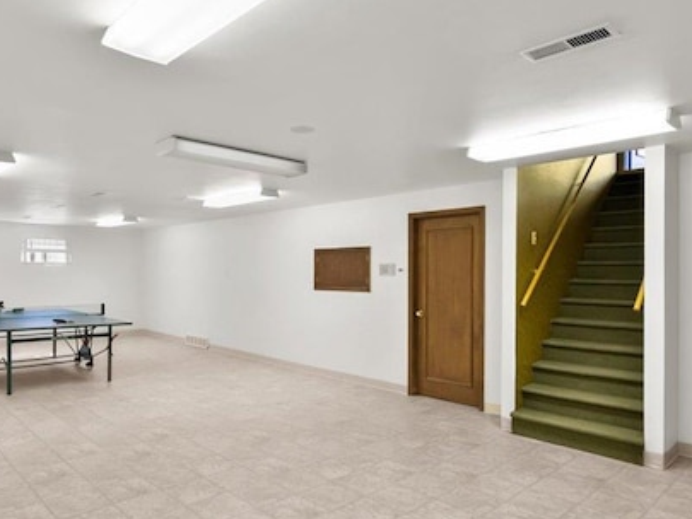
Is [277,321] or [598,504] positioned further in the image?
[277,321]

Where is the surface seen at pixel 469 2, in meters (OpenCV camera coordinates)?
(0.45, -0.97, 2.02)

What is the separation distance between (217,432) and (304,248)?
3.70 meters

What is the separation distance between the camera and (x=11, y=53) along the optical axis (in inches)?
90.8

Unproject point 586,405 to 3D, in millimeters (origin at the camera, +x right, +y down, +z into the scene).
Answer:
(2137, 1316, 4769)

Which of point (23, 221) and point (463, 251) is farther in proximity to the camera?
point (23, 221)

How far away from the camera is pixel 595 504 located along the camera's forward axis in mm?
3467

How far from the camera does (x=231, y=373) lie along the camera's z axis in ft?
24.8

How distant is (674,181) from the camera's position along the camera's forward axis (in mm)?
4469

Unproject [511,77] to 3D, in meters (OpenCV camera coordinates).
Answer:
(0.85, -0.95, 2.81)

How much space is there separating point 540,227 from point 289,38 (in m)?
4.00

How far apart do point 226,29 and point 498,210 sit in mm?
4243

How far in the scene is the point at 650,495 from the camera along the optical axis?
3636 mm

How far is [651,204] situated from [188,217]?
7344 millimetres

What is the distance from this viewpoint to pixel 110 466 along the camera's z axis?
3772 millimetres

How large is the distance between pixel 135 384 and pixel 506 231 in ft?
16.4

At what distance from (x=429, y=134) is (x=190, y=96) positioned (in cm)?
178

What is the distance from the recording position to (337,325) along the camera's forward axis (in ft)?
24.1

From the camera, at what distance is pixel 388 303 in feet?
22.0

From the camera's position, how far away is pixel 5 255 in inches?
390

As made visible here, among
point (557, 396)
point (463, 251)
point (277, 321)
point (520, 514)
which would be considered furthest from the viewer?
point (277, 321)

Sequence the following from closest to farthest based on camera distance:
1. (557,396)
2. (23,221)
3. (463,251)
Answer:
(557,396) < (463,251) < (23,221)
